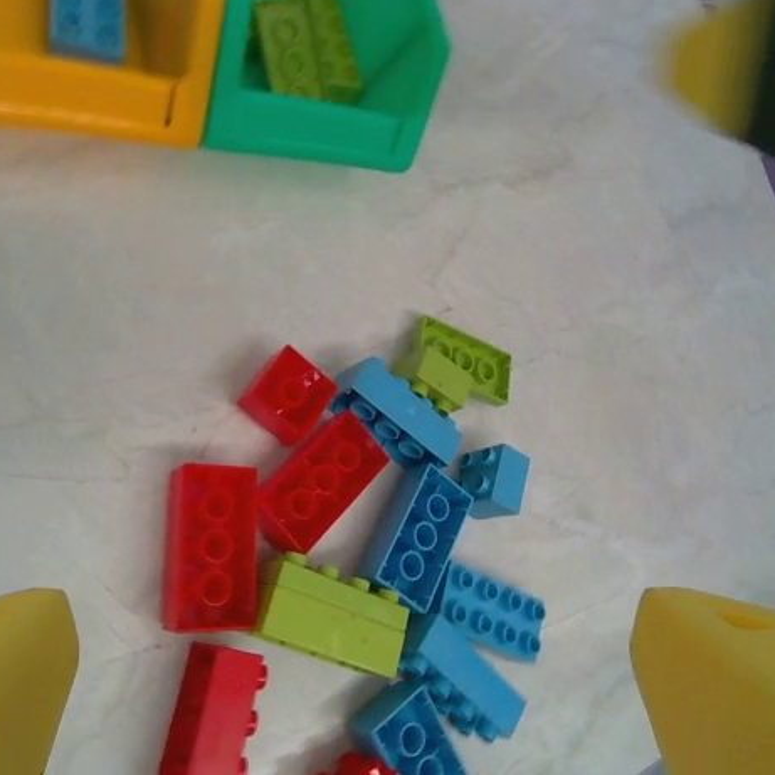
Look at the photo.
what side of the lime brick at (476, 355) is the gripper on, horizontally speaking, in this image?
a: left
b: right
a
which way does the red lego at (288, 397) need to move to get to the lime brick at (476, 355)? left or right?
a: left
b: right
b
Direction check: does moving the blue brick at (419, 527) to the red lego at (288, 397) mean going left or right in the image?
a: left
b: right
a
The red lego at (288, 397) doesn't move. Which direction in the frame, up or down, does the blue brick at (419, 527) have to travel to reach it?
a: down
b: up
b
